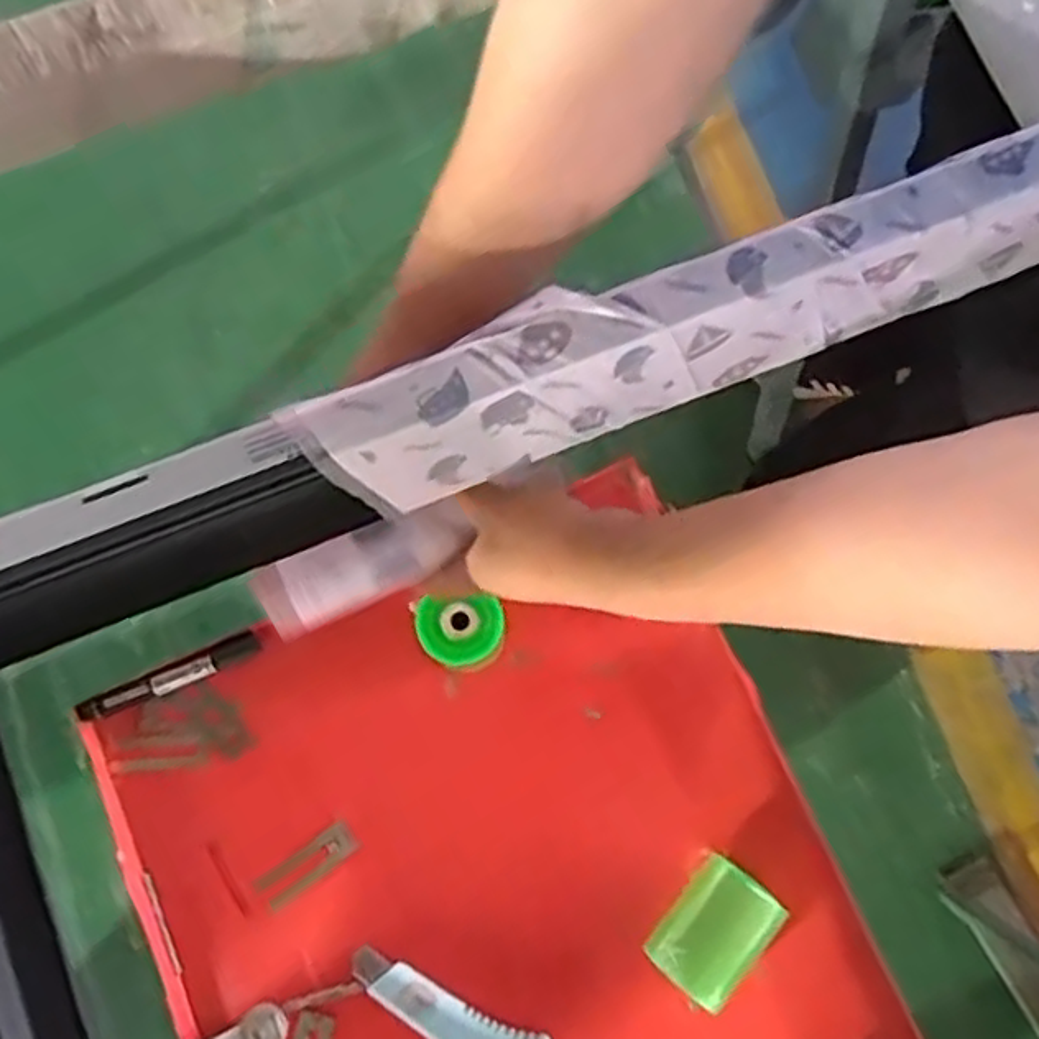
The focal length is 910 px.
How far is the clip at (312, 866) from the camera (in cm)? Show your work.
Edges: (265, 898), (353, 833)
Physical size parallel to the image plane ~ 8.0 cm
Size in pixels = sqrt((353 - 265)**2 + (898 - 833)**2) = 109 px
Distance = focal length * physical size / size in pixels = 910 * 8.0 / 109 = 66.8 cm
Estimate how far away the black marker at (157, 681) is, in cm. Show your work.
Edges: (79, 719), (260, 639)
Physical size parallel to the image plane ~ 15.1 cm
Size in pixels = sqrt((260 - 79)**2 + (719 - 639)**2) = 198 px
Distance = focal length * physical size / size in pixels = 910 * 15.1 / 198 = 69.4 cm
